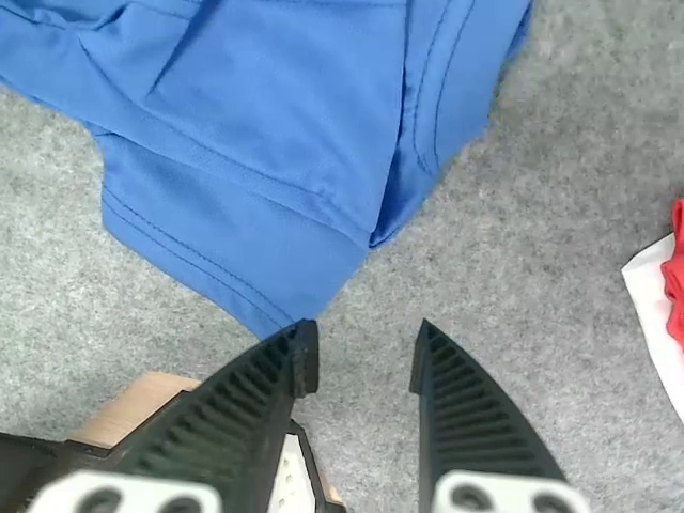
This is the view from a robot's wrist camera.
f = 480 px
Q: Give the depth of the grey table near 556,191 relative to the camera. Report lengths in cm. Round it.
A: Its depth is about 22 centimetres.
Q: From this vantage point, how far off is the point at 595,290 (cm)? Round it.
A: I'd estimate 24 centimetres.
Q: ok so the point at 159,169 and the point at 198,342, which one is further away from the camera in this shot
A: I think the point at 198,342.
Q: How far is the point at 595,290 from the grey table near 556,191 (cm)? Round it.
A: It comes to 6 centimetres.
